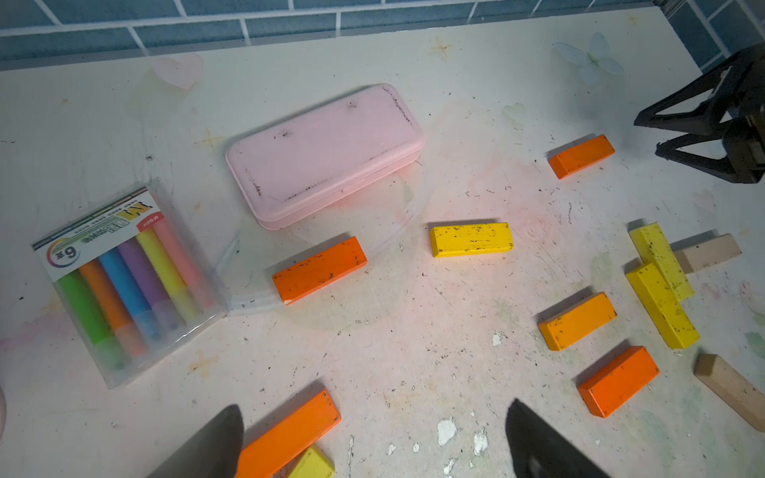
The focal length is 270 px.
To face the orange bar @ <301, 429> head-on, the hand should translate 6.1 cm left and 13.7 cm down.
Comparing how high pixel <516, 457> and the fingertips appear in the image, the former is lower.
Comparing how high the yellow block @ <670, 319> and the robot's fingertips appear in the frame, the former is higher.
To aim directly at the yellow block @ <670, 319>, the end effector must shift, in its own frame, down.
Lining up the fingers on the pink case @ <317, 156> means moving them 5.8 cm left and 4.8 cm up.
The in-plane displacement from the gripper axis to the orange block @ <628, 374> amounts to 26.5 cm right and 14.2 cm down.
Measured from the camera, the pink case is 27.0 cm away.
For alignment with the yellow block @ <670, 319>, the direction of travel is right.
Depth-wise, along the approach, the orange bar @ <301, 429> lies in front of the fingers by 7.7 cm.
